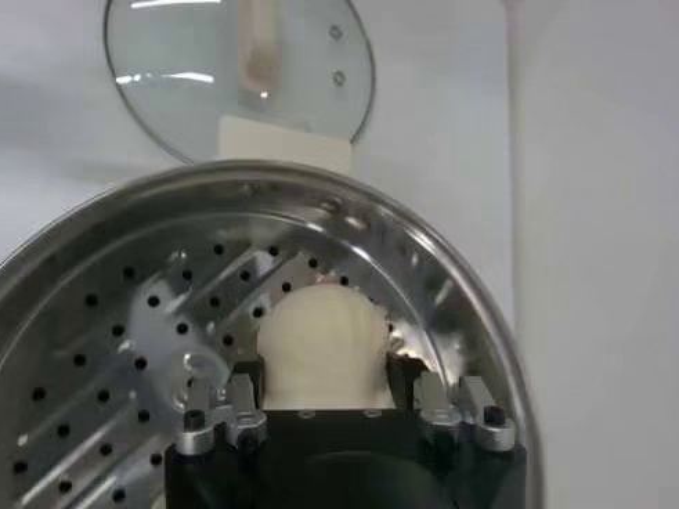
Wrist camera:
Q: Can you tell how far the baozi @ (322,346) is from the camera?
A: 315 mm B: 225 mm C: 442 mm
A: B
Q: Let me check the distance from the baozi @ (322,346) to pixel (487,335).
A: 101 mm B: 47 mm
A: A
Q: How far does the camera sit from pixel (477,40)?
A: 588 mm B: 1248 mm C: 2651 mm
A: A
Q: Q: distance between pixel (606,404) and pixel (589,468)?
A: 62 mm B: 30 mm C: 264 mm D: 128 mm
A: A
Q: depth from camera for pixel (589,468)
A: 2592 mm B: 792 mm C: 1432 mm D: 437 mm
A: D
Q: Pixel (461,357) nearer to the lens than pixel (606,404)?
A: No B: Yes
A: B
Q: When you look at this photo, can you tell me which of the two, pixel (487,335) or pixel (629,114), is positioned farther away from the camera that took it?
A: pixel (487,335) B: pixel (629,114)
A: B
Q: Pixel (109,68) is how far from the camera?
A: 741 mm B: 1295 mm C: 424 mm
A: C
